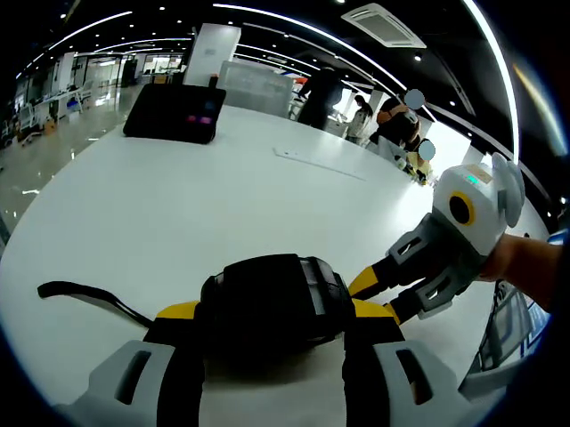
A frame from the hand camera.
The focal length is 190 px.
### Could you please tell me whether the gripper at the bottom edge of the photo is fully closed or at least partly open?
It is at least partly open, with its two fingers apart on either side of a black object.

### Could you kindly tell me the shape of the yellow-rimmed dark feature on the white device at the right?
Round.

### Estimate the distance between the camera and the case at [266, 306]. Measure in cm.
7.3

### What distance is the surface at [137, 326] from the camera at? Measure in cm.
9.6

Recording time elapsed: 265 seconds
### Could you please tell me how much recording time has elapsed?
265 seconds

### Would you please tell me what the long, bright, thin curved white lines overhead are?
They are strip lights on the ceiling.

### Can you see whether the surface at [288, 131] or the surface at [309, 157] is farther from the camera?
surface at [288, 131]

